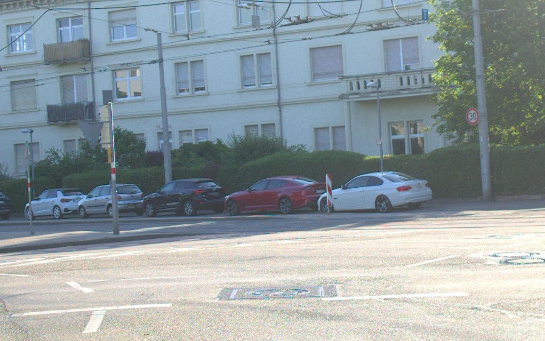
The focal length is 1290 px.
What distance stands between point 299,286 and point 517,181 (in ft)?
102

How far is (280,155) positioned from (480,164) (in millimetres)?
11035

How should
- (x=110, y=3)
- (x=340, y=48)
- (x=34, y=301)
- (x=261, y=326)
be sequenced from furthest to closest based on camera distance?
(x=110, y=3) → (x=340, y=48) → (x=34, y=301) → (x=261, y=326)

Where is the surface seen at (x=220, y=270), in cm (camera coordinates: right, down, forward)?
(-70, 133, 1738)

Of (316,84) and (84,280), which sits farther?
(316,84)

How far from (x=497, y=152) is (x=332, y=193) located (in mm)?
6157

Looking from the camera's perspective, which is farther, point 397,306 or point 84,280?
point 84,280

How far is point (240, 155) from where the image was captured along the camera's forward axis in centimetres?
6046

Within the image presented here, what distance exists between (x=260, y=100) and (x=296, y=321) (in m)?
61.2

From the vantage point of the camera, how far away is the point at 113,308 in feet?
43.8

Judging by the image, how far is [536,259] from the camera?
17025 millimetres

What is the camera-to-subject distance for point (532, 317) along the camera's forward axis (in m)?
11.8

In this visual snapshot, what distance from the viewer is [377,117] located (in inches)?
2729

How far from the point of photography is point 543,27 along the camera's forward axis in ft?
157

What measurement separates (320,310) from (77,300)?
10.4 ft

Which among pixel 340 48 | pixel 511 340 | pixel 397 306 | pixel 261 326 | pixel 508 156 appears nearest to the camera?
pixel 511 340

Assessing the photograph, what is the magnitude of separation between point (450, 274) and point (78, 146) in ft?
214

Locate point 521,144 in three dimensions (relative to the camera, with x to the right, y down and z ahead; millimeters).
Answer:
(9537, -990, 49633)

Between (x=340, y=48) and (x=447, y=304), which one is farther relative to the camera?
(x=340, y=48)

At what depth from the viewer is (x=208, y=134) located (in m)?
74.8

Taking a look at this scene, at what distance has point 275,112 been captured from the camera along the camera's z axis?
72.3 meters

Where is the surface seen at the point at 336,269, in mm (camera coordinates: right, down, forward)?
(848, 1294, 17017)

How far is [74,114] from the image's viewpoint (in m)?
78.2
